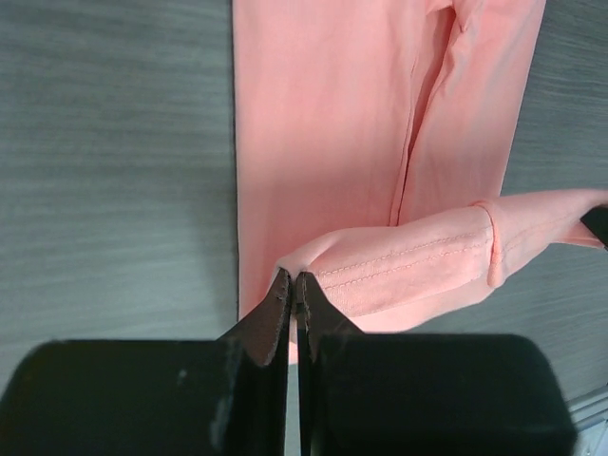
Operator: is the surface at <43, 156> behind the surface at <456, 354> depth-wise
Robot: Yes
Operator: How far would I have to move to get from the surface at <101, 129> to the surface at <43, 156> in a straight line?
Robot: 2.8 centimetres
Operator: camera to the surface at <101, 129> distance pls
Robot: 17.9 centimetres
Operator: The surface at <437, 324> vs the surface at <438, 84>: how much deeper into the scene is the first?
Robot: 9.3 centimetres
